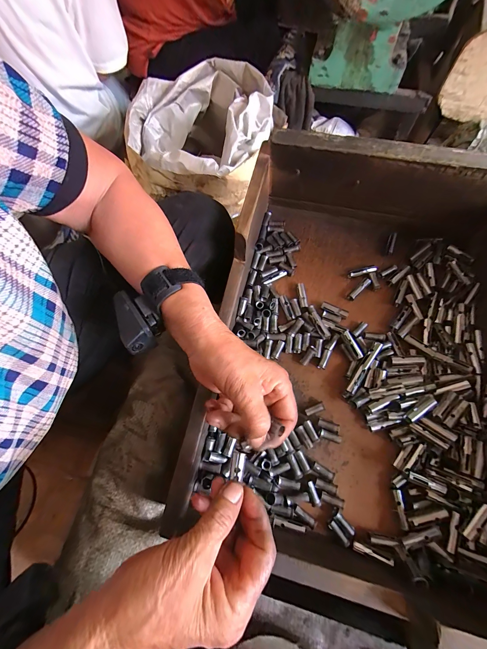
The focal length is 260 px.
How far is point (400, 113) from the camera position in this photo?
70.7 cm

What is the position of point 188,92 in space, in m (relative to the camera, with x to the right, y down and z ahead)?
(-0.142, -0.604, 0.670)

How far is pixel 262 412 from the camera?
8.03 inches

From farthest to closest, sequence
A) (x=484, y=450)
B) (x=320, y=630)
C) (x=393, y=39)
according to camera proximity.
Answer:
(x=393, y=39) → (x=484, y=450) → (x=320, y=630)

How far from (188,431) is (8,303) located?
0.653 ft

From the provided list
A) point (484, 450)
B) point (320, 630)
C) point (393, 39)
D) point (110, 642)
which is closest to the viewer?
point (110, 642)

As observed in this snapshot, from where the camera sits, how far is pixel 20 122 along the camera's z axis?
0.656ft

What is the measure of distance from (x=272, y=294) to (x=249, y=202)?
12.1 cm

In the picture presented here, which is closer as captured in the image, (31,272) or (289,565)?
(289,565)

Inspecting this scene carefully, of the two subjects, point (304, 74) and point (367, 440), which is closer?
point (367, 440)

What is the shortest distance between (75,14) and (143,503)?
0.983m

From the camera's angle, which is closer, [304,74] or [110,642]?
[110,642]

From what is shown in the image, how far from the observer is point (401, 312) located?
1.148 feet

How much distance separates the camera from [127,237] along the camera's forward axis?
10.68 inches

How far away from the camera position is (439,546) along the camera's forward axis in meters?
0.255

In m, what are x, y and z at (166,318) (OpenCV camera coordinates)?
(-0.078, -0.007, 0.262)

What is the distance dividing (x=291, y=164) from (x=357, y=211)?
130mm

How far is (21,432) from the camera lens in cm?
27.7

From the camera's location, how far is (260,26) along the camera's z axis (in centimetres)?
75.5

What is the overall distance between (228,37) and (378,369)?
99.7 centimetres

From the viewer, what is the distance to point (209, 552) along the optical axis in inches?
6.81

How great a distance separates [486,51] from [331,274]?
28.42 inches

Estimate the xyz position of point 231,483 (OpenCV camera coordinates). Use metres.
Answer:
(-0.009, 0.129, 0.209)
